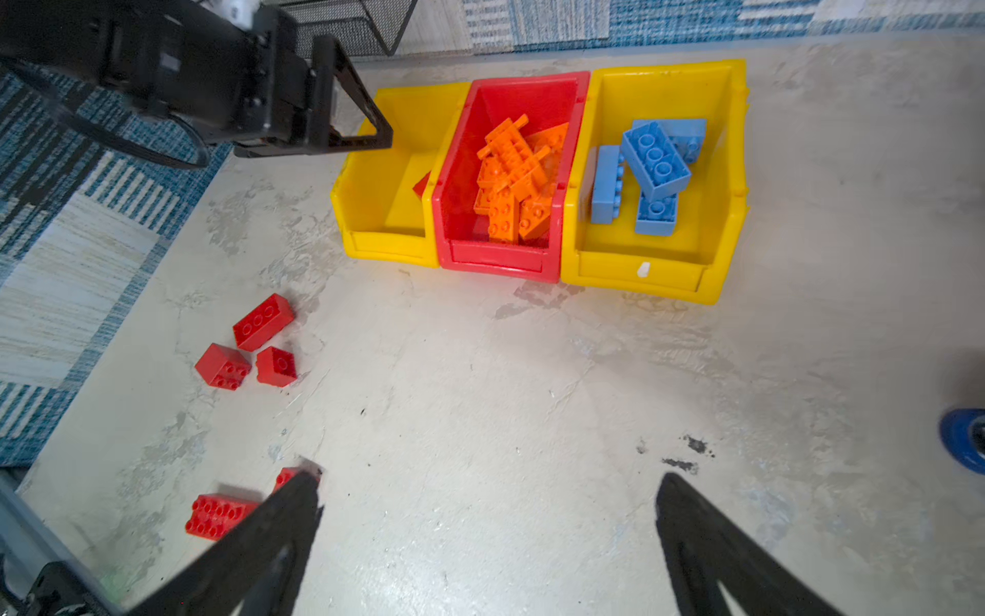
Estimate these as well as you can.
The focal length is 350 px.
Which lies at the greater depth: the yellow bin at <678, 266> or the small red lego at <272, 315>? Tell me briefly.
The small red lego is deeper.
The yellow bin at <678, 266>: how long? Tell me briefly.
It's about 0.181 meters long.
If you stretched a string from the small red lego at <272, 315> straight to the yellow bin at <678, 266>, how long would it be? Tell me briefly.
Just about 0.419 meters.
